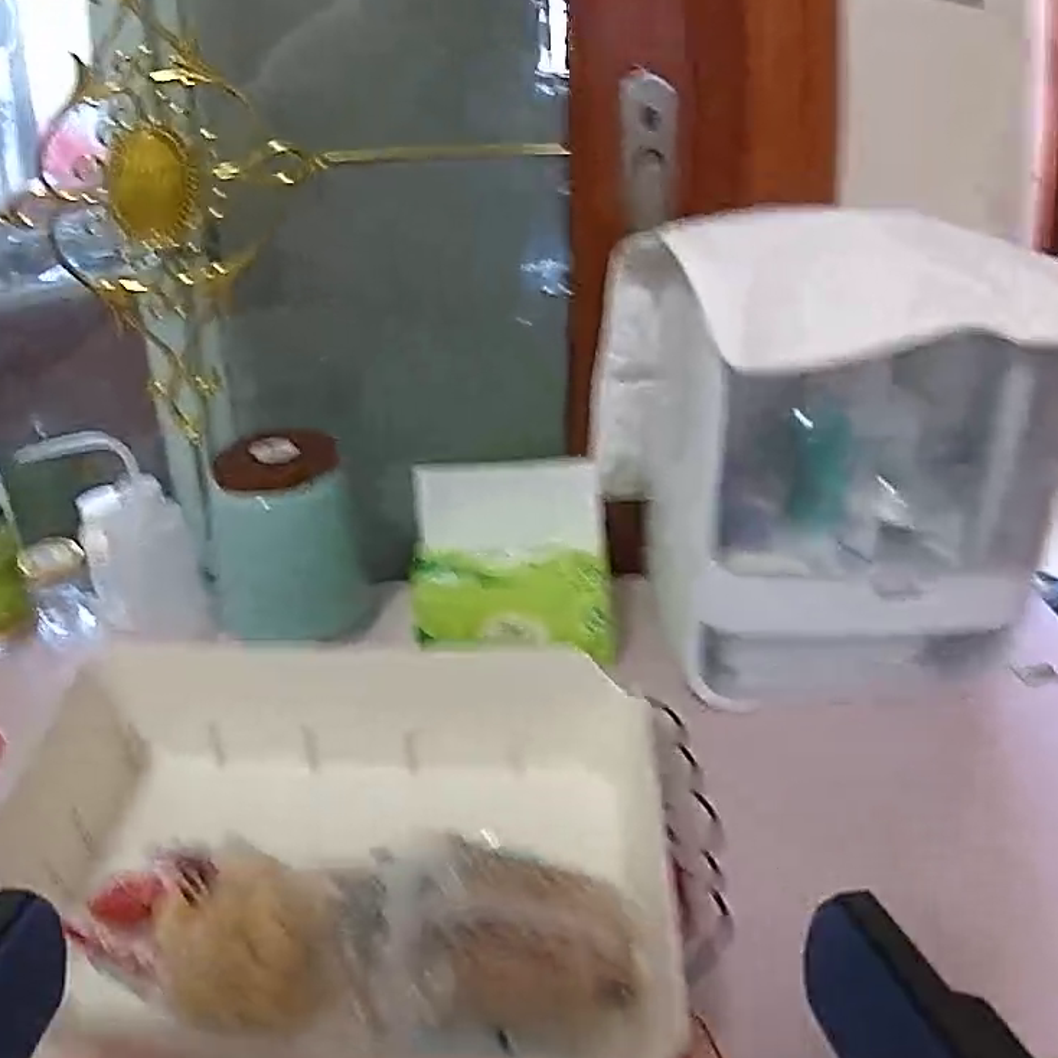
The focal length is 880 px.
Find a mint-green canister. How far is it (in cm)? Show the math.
Position in the image: (290, 580)
Edges: (212, 542), (352, 530)
Size in the image = sqrt((352 - 212)^2 + (542 - 530)^2) = 141 px
Physical size: about 9.7 cm
Distance = focal length * physical size / size in the image = 880 * 9.7 / 141 = 60.5 cm
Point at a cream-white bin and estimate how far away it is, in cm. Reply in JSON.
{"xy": [323, 756], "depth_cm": 51.4}
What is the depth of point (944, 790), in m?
0.468
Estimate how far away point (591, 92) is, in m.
0.498
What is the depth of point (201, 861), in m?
0.402
